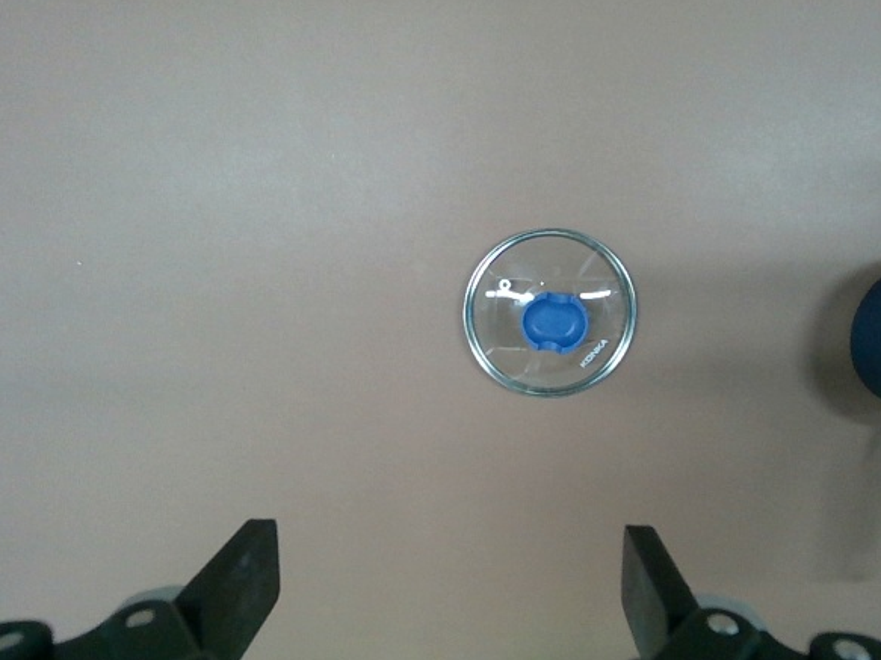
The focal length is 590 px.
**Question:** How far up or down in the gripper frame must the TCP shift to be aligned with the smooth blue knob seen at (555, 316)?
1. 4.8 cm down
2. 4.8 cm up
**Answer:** 2

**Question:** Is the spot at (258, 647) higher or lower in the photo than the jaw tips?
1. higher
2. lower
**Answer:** 2

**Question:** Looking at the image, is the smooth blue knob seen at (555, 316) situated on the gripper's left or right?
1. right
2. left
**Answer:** 1

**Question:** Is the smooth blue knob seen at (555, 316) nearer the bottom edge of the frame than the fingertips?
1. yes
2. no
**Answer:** 2

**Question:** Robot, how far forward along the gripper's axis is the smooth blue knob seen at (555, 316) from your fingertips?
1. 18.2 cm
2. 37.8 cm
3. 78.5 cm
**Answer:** 2

